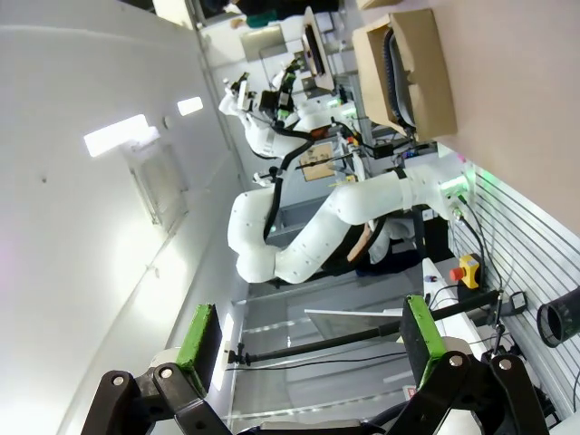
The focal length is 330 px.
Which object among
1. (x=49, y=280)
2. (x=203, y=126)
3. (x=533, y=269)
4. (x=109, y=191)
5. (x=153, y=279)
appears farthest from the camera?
(x=203, y=126)

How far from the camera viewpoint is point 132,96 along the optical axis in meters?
2.81

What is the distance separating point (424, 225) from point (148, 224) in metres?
2.21

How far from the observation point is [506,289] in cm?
72.8

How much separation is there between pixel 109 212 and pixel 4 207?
944 millimetres

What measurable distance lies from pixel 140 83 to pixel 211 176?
175.4 cm

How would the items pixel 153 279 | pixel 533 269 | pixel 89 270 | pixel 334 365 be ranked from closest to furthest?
pixel 533 269, pixel 89 270, pixel 153 279, pixel 334 365

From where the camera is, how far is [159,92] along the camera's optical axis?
342.4cm

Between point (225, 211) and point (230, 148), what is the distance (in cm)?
159.8

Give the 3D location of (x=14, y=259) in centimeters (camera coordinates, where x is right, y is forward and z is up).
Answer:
(-140.5, 126.2, -18.0)

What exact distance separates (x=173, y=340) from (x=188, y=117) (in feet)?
9.74

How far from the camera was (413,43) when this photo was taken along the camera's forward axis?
485 millimetres

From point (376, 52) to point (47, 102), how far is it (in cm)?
210.3

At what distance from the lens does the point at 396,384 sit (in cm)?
303.9

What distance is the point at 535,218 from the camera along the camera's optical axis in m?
0.55

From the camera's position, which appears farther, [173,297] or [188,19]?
[188,19]

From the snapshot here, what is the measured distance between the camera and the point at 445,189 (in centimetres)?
84.4

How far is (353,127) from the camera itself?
237.3 cm

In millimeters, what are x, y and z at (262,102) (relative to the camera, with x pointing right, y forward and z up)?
(-75, 853, 329)

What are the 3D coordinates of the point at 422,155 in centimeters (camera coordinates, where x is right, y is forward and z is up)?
(107.1, 248.3, 55.6)

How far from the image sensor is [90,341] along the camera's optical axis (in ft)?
5.38

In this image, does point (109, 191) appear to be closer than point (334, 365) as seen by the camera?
Yes

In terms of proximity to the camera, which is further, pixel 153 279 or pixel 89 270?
pixel 153 279
